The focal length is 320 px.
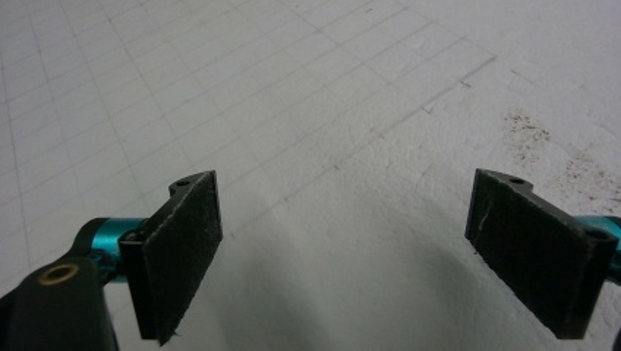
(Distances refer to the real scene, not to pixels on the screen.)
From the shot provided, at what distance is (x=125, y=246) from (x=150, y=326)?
1.8 cm

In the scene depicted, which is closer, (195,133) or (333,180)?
(333,180)

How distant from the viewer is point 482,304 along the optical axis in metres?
0.095

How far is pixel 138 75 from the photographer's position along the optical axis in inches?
7.03

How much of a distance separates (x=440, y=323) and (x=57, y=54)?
25.7 cm

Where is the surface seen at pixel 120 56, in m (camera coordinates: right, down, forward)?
(-0.114, -0.072, 0.191)

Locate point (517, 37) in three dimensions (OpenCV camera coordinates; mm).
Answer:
(101, -67, 153)

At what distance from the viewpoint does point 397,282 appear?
101 millimetres

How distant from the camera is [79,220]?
0.430 feet

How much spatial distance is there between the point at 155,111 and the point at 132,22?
0.095 m

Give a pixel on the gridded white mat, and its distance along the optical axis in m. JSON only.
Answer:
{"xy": [308, 88], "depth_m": 0.154}

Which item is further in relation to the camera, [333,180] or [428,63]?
[428,63]

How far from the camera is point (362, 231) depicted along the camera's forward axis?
4.41 inches

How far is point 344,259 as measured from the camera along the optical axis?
10.8 cm

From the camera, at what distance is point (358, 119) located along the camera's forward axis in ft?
0.457

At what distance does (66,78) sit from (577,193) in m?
0.257

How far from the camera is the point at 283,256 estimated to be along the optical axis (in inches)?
4.36

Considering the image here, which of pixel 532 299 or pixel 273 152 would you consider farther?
pixel 273 152
